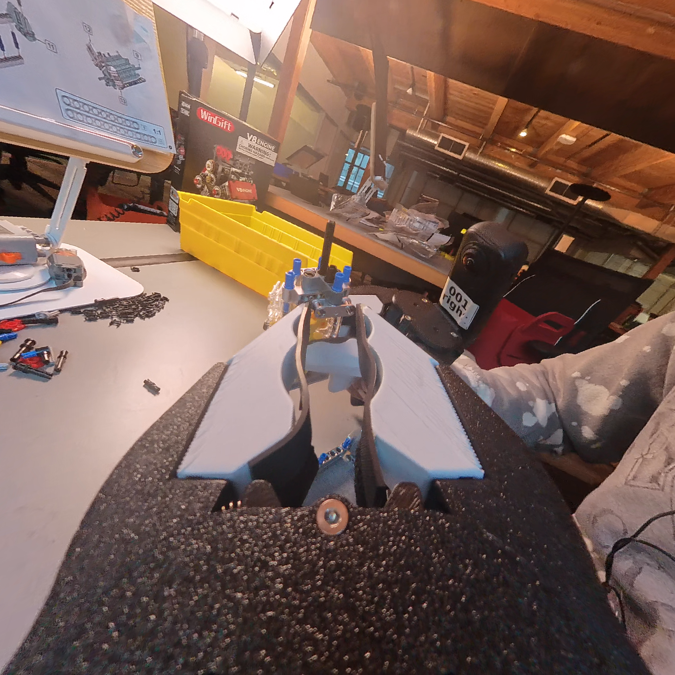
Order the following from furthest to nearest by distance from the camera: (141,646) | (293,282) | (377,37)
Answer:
1. (377,37)
2. (293,282)
3. (141,646)

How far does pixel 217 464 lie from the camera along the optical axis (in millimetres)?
65

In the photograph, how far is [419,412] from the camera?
3.08 inches

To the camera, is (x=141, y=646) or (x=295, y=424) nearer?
(x=141, y=646)

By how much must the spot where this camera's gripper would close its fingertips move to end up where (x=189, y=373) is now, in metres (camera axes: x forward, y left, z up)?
(0.132, 0.149, -0.051)

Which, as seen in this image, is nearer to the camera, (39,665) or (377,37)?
(39,665)

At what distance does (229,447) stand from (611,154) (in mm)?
7000

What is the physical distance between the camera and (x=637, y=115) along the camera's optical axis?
9.962ft

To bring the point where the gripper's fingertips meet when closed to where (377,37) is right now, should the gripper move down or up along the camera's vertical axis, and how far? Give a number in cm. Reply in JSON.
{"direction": "up", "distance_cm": 99.4}

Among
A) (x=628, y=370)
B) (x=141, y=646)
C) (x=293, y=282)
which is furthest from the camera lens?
(x=628, y=370)

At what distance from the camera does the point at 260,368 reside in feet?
0.30

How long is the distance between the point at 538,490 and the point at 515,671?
0.03 m

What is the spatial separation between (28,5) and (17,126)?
99mm

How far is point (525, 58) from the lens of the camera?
3.10 metres

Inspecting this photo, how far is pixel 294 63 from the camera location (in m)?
3.40

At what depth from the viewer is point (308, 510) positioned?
54 millimetres

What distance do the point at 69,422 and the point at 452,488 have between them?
260 mm

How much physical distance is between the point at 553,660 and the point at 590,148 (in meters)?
6.99

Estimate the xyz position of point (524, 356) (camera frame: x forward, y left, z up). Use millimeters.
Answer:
(1003, -661, -67)

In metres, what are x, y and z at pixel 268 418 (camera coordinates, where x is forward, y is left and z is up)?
(0.076, 0.019, -0.022)

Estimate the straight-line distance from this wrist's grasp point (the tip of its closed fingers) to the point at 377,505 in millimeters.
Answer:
154

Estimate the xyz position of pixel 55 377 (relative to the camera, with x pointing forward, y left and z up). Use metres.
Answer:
(0.227, 0.226, -0.032)

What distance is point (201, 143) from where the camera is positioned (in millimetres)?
557

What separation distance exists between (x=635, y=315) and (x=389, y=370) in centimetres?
557.1

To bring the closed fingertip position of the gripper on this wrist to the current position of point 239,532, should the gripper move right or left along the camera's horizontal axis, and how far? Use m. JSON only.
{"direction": "left", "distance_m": 0.017}

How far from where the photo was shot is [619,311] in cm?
105.3

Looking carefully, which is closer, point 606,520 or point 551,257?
point 606,520
